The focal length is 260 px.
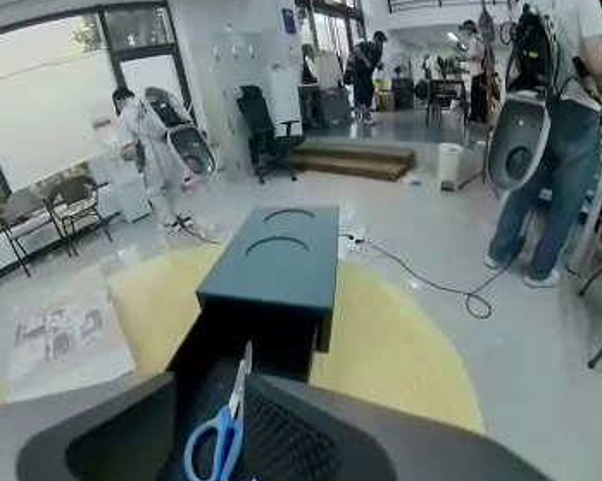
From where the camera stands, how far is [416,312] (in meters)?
0.329

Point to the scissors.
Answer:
(223,440)

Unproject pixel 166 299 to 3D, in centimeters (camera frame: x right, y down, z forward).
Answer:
(-19.6, 9.0, 34.3)

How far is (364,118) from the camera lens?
4.284m

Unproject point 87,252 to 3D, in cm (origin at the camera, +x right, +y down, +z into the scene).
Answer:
(-193.5, 10.9, 182.8)

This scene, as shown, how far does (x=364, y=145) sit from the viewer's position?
123.43 inches

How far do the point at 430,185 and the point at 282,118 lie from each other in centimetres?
207.6

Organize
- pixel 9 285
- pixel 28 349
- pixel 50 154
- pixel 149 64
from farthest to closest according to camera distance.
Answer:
pixel 149 64, pixel 50 154, pixel 9 285, pixel 28 349

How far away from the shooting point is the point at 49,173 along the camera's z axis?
6.094 feet

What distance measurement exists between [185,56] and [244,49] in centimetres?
75.5

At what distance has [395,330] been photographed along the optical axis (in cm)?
30.9

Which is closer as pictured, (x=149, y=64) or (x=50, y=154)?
(x=50, y=154)

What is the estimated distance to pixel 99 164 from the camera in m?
2.309

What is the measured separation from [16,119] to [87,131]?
805mm

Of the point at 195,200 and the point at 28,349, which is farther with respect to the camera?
the point at 195,200

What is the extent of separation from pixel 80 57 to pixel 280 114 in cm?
261.1

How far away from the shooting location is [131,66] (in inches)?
88.91

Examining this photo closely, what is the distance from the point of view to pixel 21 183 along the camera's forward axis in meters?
1.625
